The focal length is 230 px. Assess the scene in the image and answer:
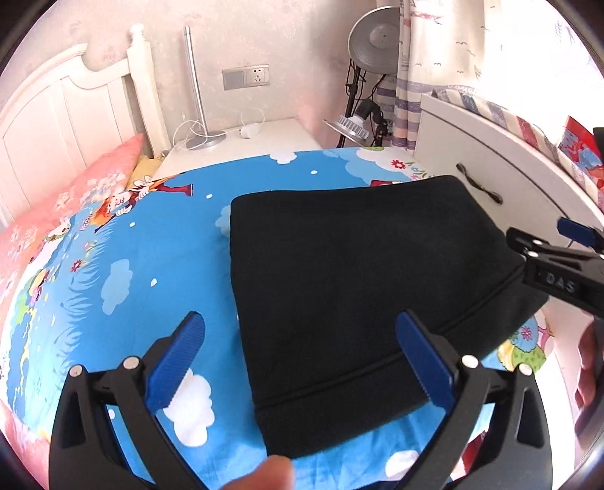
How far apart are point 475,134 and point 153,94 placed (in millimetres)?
983

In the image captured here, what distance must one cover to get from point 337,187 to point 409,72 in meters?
0.419

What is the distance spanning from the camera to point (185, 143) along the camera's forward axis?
0.731m

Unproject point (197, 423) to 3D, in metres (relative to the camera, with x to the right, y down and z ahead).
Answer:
(-0.100, 0.170, 0.161)

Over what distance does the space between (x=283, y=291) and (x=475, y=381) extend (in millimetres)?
189

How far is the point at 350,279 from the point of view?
223mm

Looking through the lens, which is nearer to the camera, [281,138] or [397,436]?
[397,436]

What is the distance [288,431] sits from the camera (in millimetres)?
137

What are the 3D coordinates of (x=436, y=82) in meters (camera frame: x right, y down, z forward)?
(0.358, -0.437, 0.414)

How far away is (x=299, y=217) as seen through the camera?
0.911 ft

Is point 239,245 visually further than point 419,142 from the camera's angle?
No

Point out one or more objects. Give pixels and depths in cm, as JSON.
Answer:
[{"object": "lamp", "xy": [196, 94], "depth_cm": 62.8}, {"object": "nightstand", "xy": [264, 140], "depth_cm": 68.4}, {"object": "bed sheet", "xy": [125, 241], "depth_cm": 33.3}]

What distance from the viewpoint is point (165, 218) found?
14.61 inches

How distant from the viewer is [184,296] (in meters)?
0.262

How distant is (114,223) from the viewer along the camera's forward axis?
0.376m

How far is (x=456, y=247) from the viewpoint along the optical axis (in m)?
0.219

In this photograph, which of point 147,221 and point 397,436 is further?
point 147,221

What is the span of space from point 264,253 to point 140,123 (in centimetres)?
88.1
